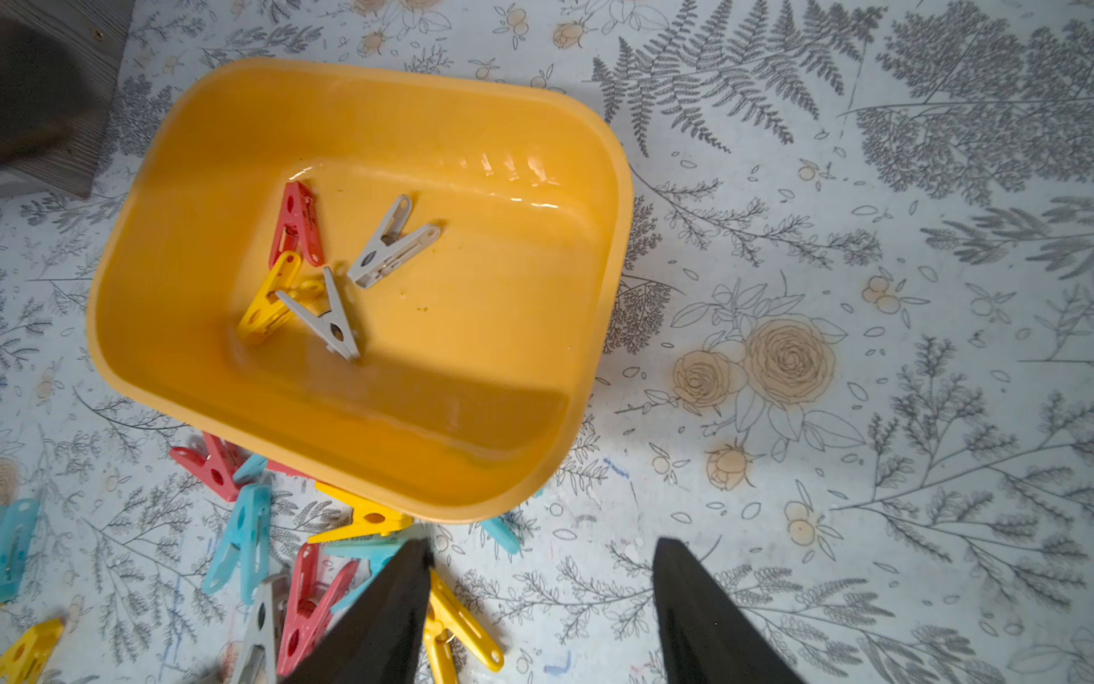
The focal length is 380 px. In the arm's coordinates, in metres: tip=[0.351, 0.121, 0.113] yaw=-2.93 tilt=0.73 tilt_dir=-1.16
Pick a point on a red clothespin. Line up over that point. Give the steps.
Red clothespin: pixel (298, 226)
Spot straight below the gripper: (578, 504)
Offset right in the image ≈ -0.167 m
Offset up in the image ≈ 0.147 m
Image right, in the arm's axes = (cos(yaw), sin(yaw)) = (cos(-2.93), sin(-2.93)) = (-0.978, -0.210)
Image up, in the arm's axes = (-sin(yaw), cos(yaw)) = (0.210, -0.978)
Move = offset right × image right + offset up × image up = -0.167 × (-0.978, -0.210) + 0.147 × (0.210, -0.978) = (0.194, -0.109) m
Target = tip + move = (0.351, 0.121) + (0.194, -0.109) = (0.545, 0.012) m
Length of the move = √(0.194² + (-0.109)²) = 0.223 m
Lined up already (within 0.02 m)? 0.223 ≥ 0.02, so no
